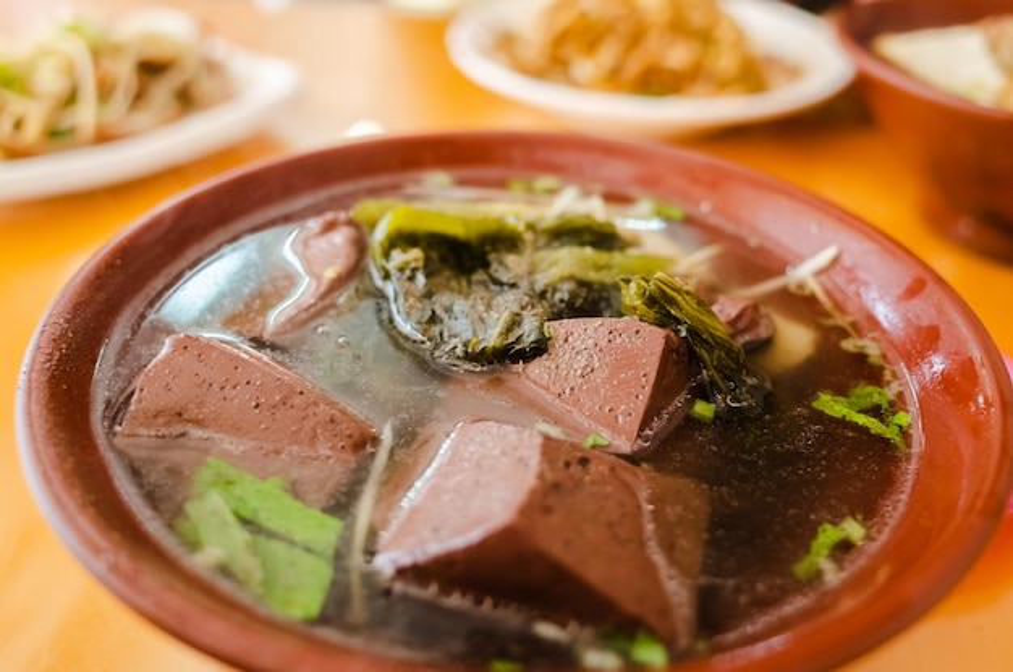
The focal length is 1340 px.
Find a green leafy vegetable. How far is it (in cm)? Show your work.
Location: (492, 274)
Edge pixels: (372, 267), (667, 264)
Span in the image = sqrt((667 - 372)**2 + (267 - 264)**2) = 295 px
True span ~ 5.7 cm
Distance from the camera = focal length * true span / span in the image = 1340 * 5.7 / 295 = 25.9 cm
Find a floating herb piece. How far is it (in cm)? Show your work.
Location: (261, 538)
Edge pixels: (193, 484), (327, 590)
Span in the image = sqrt((327 - 193)**2 + (590 - 484)**2) = 171 px
True span ~ 2.5 cm
Distance from the camera = focal length * true span / span in the image = 1340 * 2.5 / 171 = 19.6 cm
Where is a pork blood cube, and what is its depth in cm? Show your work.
Location: (552, 530)
Edge pixels: (406, 501), (701, 559)
Span in the image = sqrt((701 - 406)**2 + (559 - 501)**2) = 301 px
True span ~ 4.3 cm
Distance from the camera = focal length * true span / span in the image = 1340 * 4.3 / 301 = 19.1 cm
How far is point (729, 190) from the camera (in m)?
0.286
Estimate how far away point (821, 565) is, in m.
0.199
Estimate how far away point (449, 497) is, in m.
0.198
